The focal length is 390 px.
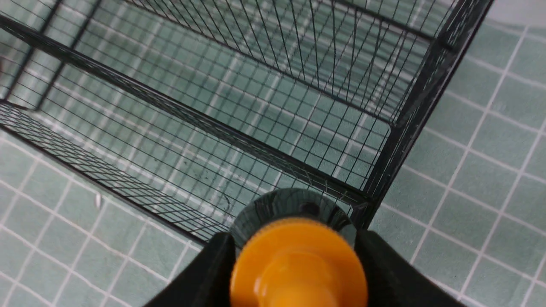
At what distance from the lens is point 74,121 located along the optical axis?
42.0cm

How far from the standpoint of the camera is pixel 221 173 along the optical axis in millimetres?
384

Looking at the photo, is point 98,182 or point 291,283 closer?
point 291,283

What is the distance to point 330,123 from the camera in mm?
375

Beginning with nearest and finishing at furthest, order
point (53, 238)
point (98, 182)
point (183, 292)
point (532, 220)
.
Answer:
point (183, 292)
point (98, 182)
point (532, 220)
point (53, 238)

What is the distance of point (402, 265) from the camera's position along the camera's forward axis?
92 mm

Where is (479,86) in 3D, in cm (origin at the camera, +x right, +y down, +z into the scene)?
(18.3, -6.8, 35.9)

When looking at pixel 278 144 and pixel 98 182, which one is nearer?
pixel 98 182

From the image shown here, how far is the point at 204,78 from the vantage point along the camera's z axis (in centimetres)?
40.2

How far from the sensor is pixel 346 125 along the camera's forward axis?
37.2 cm

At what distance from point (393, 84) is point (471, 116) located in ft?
0.249

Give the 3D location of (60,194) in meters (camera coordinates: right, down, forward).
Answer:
(-0.231, 0.036, 0.407)

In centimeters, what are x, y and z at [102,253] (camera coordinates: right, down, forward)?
(-17.9, 9.4, 39.0)

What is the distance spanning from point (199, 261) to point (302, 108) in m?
0.298

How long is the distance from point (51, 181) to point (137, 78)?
142mm

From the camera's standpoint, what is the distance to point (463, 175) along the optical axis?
13.78 inches

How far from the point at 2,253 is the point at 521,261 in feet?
1.656

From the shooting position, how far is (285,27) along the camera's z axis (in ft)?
1.302

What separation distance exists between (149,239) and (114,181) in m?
0.067

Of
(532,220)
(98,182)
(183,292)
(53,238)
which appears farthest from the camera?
(53,238)

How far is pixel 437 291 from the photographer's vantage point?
0.264ft

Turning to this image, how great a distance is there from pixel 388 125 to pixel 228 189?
16.5 cm

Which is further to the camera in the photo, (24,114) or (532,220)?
(24,114)
